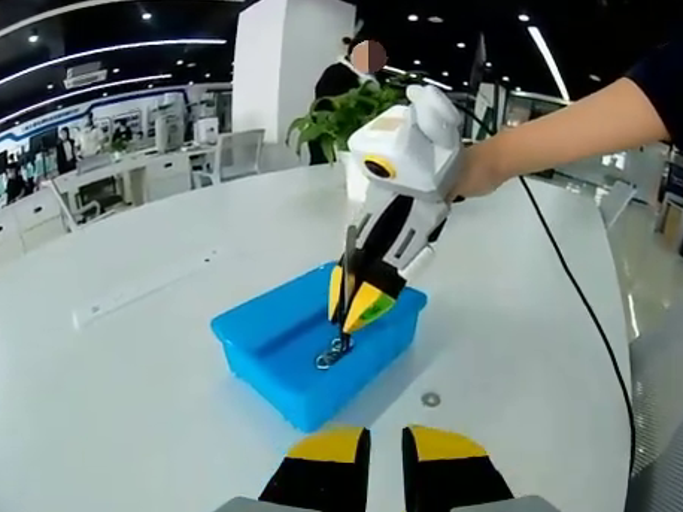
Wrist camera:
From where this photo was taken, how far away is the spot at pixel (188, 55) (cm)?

438.2 cm.

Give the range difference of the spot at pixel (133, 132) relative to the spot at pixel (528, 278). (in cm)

397.3 cm.

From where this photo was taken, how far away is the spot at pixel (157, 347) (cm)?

29.0 cm.

